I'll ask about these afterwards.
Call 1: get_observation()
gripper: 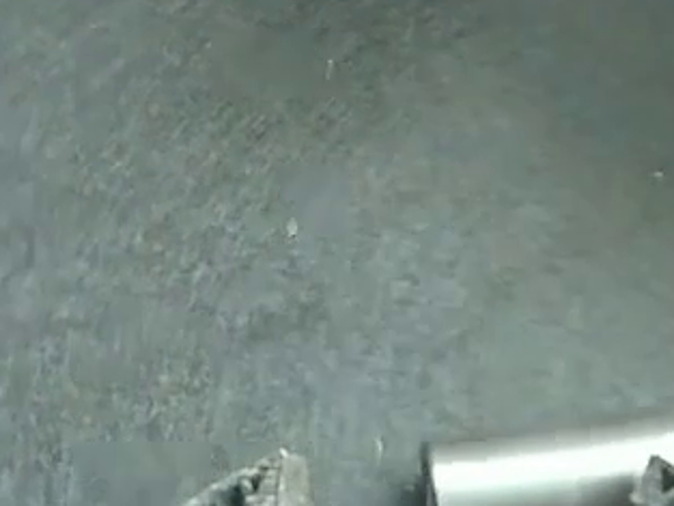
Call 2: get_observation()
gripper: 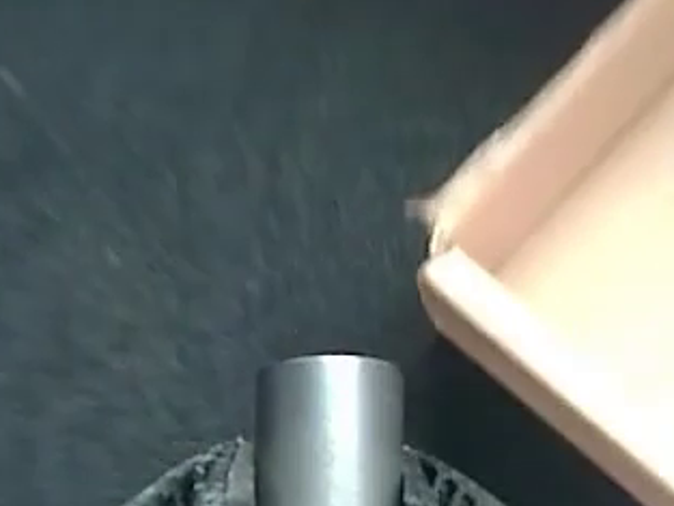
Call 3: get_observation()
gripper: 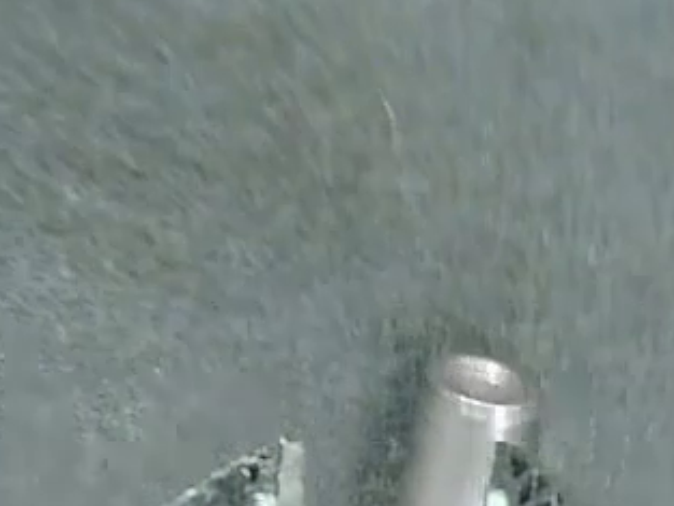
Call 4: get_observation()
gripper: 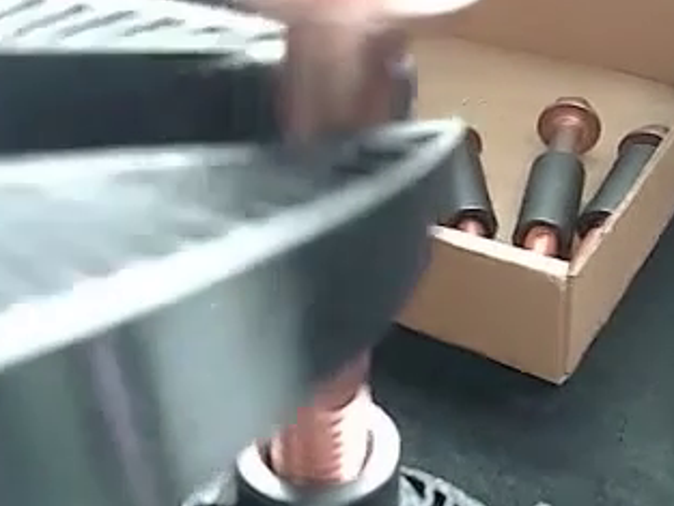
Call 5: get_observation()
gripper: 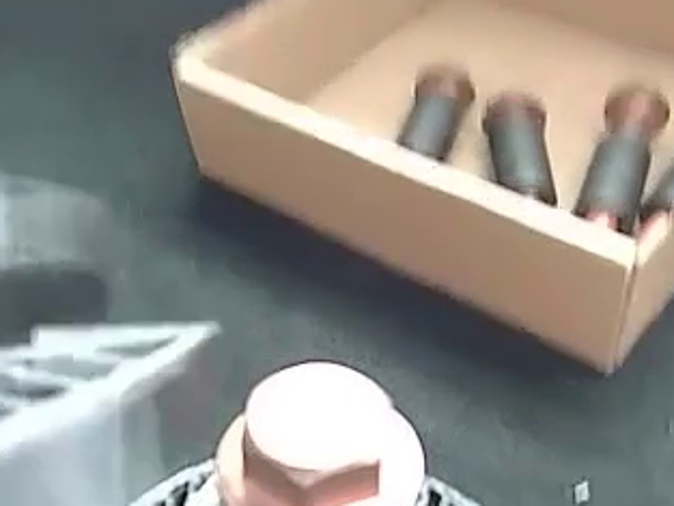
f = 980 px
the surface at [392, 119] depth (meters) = 0.349
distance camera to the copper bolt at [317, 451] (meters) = 0.107
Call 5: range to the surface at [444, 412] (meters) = 0.263
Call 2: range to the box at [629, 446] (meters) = 0.120
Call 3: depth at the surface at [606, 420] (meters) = 0.151
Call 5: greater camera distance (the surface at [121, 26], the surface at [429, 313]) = surface at [121, 26]
